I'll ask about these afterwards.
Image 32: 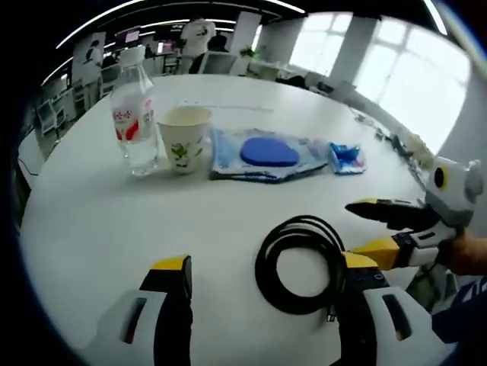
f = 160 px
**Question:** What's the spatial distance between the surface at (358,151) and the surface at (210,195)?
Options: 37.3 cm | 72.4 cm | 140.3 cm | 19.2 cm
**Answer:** 37.3 cm

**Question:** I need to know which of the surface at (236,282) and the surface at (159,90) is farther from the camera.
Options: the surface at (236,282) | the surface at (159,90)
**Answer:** the surface at (159,90)

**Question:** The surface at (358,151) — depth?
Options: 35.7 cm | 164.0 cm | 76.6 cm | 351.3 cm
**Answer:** 35.7 cm

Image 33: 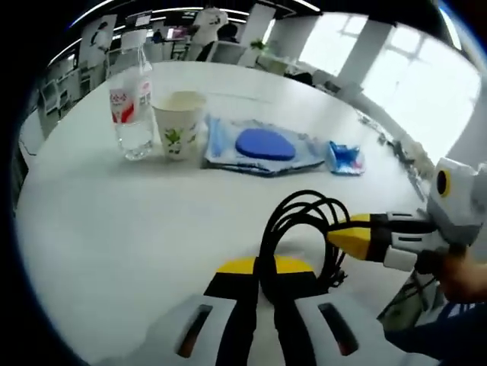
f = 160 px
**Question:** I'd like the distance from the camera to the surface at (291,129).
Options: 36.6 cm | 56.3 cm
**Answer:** 36.6 cm

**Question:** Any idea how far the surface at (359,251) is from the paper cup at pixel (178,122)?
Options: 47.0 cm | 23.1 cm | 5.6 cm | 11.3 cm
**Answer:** 23.1 cm

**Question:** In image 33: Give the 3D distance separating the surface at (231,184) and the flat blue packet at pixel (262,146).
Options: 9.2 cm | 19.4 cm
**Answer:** 9.2 cm

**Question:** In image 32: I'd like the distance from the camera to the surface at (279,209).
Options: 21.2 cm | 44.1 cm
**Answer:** 21.2 cm

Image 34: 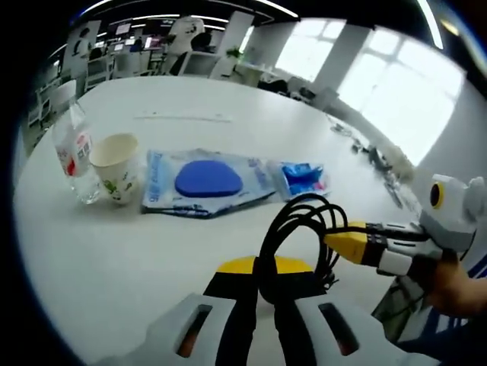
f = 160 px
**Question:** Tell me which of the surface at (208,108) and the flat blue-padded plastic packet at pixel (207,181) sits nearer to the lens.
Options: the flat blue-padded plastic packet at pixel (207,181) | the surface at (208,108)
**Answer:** the flat blue-padded plastic packet at pixel (207,181)

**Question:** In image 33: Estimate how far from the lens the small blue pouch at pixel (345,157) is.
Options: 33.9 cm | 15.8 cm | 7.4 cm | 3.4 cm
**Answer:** 33.9 cm

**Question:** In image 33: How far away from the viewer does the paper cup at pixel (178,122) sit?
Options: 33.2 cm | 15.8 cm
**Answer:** 15.8 cm

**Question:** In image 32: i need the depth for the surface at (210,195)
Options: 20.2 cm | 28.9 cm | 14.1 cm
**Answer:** 20.2 cm

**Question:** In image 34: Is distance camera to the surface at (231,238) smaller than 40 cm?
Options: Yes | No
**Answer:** Yes

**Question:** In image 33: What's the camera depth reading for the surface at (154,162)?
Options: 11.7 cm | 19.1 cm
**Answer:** 19.1 cm

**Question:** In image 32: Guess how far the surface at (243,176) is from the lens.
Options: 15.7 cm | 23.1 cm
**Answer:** 23.1 cm

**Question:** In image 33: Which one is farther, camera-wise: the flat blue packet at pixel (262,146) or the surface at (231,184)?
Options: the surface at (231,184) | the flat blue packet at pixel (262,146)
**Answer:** the flat blue packet at pixel (262,146)

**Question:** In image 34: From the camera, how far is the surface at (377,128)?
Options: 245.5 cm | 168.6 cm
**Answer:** 168.6 cm

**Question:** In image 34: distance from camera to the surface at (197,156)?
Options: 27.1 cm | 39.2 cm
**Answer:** 27.1 cm

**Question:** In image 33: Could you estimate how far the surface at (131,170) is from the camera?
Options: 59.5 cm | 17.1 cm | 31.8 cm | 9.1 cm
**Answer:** 17.1 cm

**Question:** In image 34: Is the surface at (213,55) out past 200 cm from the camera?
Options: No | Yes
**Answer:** No

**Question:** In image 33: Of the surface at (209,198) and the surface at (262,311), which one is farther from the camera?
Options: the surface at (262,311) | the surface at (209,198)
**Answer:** the surface at (209,198)

